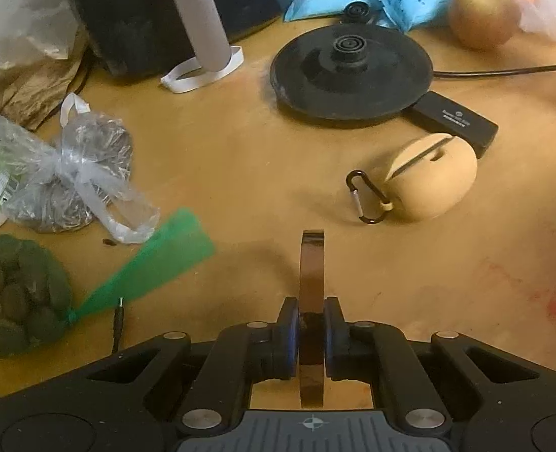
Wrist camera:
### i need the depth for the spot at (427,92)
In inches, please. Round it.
~10 inches

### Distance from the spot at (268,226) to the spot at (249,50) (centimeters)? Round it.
~21 centimeters

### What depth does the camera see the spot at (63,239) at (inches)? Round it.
~11 inches

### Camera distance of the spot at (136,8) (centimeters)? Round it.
~29 centimeters

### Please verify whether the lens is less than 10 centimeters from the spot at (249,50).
no

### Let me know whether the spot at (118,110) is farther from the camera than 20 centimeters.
yes

